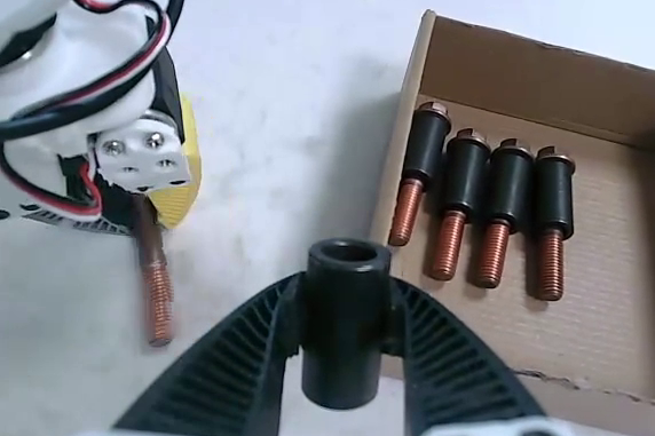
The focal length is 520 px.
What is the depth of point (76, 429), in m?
0.17
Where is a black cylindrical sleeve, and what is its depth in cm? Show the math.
Pixel: (347, 337)
Opposite edges: (345, 409), (348, 240)
Span in the image = sqrt((348 - 345)^2 + (409 - 240)^2) = 169 px
Actual span ≈ 4.2 cm
Distance from the camera = focal length * actual span / span in the image = 520 * 4.2 / 169 = 12.9 cm
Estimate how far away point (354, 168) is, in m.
0.24
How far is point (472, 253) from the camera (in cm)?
22.6
